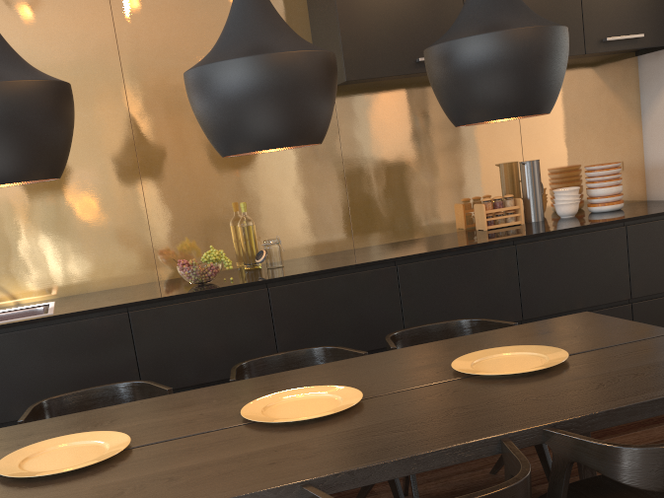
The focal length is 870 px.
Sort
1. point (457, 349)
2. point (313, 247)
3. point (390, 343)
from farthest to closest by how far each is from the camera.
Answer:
point (313, 247) → point (390, 343) → point (457, 349)

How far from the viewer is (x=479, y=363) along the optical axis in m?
2.73

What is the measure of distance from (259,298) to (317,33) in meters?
1.48

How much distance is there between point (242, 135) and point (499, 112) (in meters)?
0.73

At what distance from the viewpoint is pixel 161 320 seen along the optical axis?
3.83m

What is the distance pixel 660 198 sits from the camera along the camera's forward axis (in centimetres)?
520

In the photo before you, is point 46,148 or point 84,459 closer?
point 46,148

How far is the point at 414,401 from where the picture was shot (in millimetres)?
2399

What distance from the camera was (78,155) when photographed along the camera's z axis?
4375 millimetres

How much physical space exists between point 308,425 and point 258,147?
74 centimetres

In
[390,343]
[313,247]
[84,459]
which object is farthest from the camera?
[313,247]

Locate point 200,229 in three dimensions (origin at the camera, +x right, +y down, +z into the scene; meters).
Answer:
(-0.68, -0.10, 4.57)

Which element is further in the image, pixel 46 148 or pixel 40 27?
pixel 40 27

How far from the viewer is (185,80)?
2.33 meters

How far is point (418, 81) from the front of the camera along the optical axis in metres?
4.87

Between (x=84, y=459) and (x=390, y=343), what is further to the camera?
(x=390, y=343)

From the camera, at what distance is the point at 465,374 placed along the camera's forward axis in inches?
103

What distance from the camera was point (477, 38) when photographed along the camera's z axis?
2406 millimetres

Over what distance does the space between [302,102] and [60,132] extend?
599mm

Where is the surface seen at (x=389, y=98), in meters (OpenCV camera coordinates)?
(0.31, -0.81, 4.82)

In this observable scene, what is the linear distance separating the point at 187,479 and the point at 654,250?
10.7ft

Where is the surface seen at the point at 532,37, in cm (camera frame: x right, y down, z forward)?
(53, -56, 240)

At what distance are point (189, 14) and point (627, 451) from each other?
3.37 m
